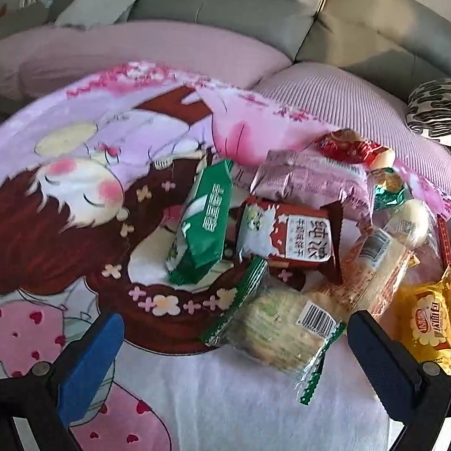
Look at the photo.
Q: If the photo were rotated 90 degrees clockwise, would the green pack at pixel (203, 225) appear below or above the round cracker pack at pixel (278, 328)?
A: above
Q: If this image were projected onto a thin screen and watched from in front of the screen, would the pink pack at pixel (313, 182) appear to the right or left of the green pack at pixel (203, 225)?
A: right
